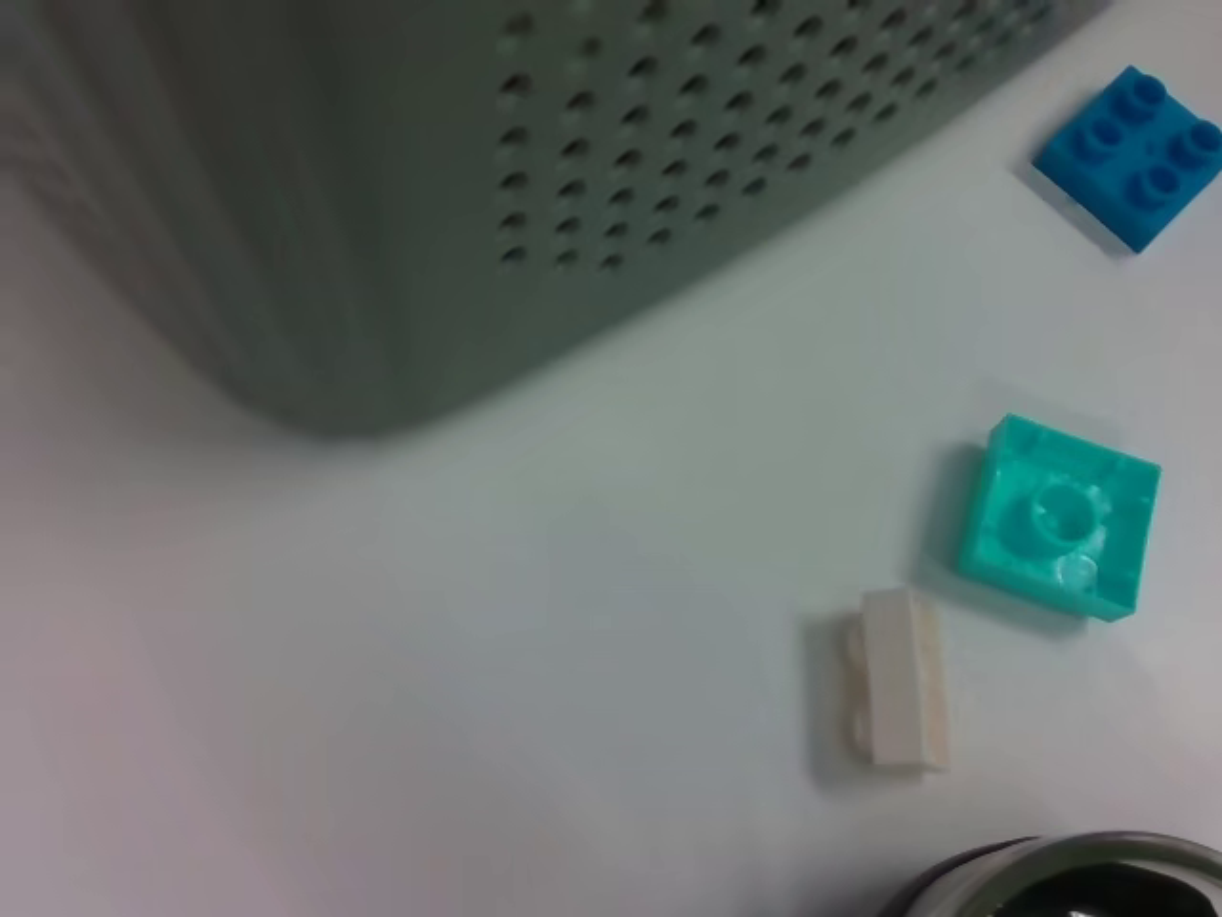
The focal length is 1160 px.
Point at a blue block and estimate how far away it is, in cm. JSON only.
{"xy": [1135, 157], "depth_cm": 26.1}
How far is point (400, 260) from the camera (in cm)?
15.9
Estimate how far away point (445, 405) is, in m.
0.220
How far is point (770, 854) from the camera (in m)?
0.212
